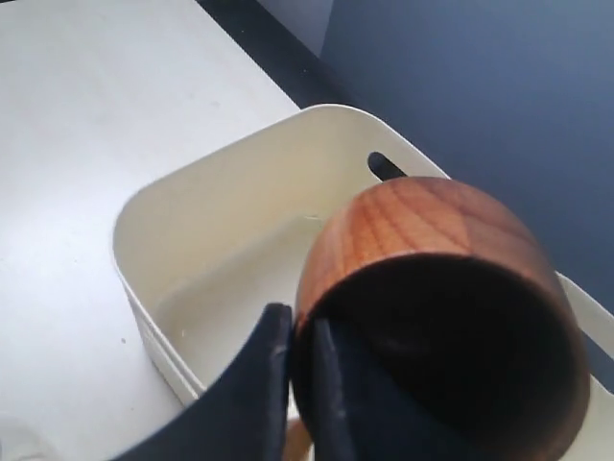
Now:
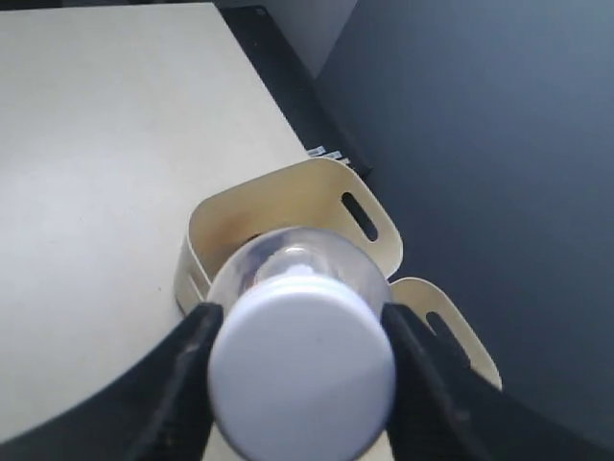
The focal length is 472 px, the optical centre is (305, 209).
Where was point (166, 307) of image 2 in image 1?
[133, 370]
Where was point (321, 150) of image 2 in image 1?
hidden
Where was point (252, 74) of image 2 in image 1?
[230, 45]
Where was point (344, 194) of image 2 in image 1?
[372, 156]
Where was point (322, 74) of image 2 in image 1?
[326, 48]
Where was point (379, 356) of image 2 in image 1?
moved
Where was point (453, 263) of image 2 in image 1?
[537, 240]
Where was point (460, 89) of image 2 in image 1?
[502, 9]
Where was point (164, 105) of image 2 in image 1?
[116, 96]
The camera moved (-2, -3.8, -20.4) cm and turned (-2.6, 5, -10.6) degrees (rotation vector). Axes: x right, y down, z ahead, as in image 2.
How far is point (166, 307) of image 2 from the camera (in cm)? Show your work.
Same point in image 1: (133, 370)
Lens distortion: small
Corrected for the turn = (133, 370) rotated by (2.6, -5, 10.6) degrees = (62, 313)
Disparity in x = 62 - 166 = -104 px
Pixels from centre = 62 - 305 = -243 px
Depth = (focal length * move right - pixels from centre * move ahead) / disparity = (472 * (-2) - (-243) * (-20.4)) / (-104) = (-944 - 4957.2) / (-104) = -5901.2 / (-104) = 56.7 cm
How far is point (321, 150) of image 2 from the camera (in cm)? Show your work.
Same point in image 1: hidden, so can't triangulate
Estimated depth: about 113.3 cm
